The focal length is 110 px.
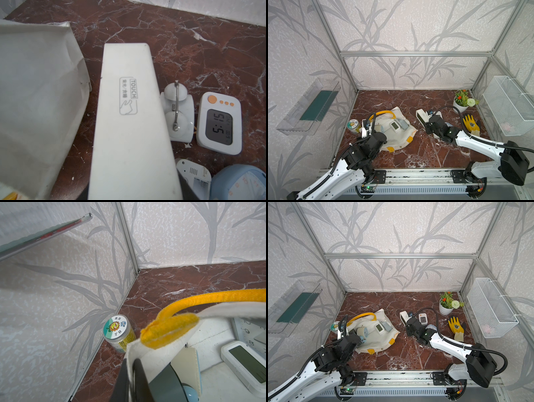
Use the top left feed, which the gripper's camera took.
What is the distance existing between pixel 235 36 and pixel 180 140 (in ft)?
1.158

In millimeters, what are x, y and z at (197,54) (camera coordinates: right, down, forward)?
(176, -117, 303)

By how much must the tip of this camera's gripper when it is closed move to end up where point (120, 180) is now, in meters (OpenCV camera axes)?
(-0.010, -0.012, -0.037)

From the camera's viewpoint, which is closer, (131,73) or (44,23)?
(131,73)

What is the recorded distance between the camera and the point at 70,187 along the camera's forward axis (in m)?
0.206

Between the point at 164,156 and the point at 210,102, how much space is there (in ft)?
0.637

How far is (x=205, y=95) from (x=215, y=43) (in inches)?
7.76

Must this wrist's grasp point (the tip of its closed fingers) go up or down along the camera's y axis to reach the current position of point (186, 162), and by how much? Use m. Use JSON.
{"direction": "down", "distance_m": 0.044}

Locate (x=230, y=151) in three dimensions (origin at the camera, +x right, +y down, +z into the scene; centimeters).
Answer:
(15.6, 7.6, 17.4)

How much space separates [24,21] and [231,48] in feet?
2.217

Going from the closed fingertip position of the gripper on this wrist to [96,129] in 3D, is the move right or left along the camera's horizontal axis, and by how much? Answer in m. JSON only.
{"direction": "left", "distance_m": 0.027}

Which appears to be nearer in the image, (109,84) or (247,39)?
(109,84)

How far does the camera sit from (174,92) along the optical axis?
0.529 feet

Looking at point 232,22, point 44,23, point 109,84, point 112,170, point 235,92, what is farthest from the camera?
point 44,23

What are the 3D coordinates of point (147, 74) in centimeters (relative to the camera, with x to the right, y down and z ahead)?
(1.3, -2.1, 10.1)

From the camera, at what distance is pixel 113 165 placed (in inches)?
2.42

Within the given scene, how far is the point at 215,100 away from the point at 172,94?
0.109 meters

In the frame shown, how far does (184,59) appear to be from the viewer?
0.981 feet

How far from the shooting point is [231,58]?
0.949ft

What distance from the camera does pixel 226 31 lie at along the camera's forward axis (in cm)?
32.7

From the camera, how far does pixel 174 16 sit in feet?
1.214

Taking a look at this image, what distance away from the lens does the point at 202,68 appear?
28.4 cm

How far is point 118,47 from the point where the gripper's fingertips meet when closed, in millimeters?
106

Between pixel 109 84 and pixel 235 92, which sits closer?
pixel 109 84

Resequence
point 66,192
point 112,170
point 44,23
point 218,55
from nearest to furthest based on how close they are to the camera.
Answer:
1. point 112,170
2. point 66,192
3. point 218,55
4. point 44,23

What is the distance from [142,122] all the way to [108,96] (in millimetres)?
32

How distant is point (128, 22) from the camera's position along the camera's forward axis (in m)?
0.372
